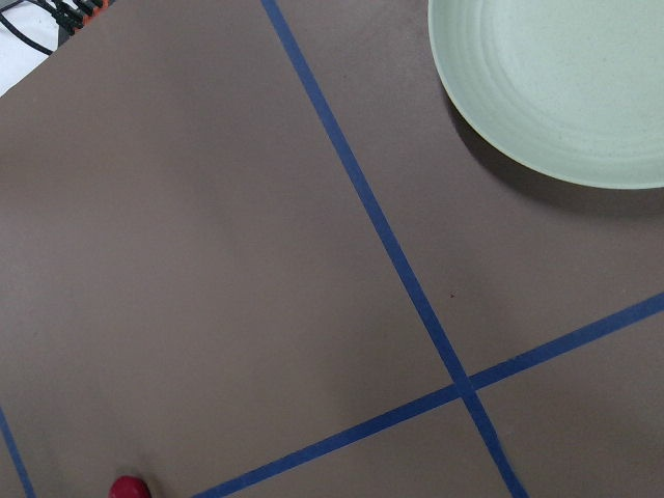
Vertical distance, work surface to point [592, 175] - 2.7 cm.
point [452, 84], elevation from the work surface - 2.9 cm.
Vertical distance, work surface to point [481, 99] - 1.9 cm.
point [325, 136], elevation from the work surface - 0.0 cm.
